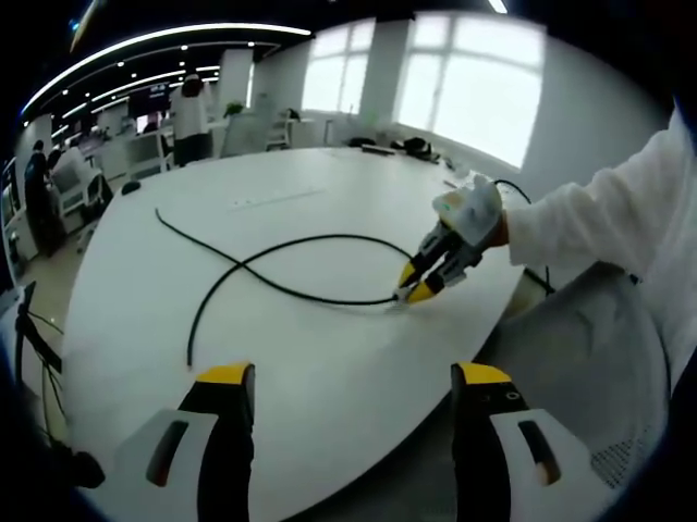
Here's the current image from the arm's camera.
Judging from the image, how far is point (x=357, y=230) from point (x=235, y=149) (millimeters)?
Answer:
1309 mm
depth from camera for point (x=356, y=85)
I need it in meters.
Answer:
2.627 m
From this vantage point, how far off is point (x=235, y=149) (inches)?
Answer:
50.4 in
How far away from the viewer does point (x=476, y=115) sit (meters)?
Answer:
1.773 m
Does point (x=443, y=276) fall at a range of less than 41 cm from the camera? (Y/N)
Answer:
Y
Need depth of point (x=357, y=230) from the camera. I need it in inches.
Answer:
20.2 in
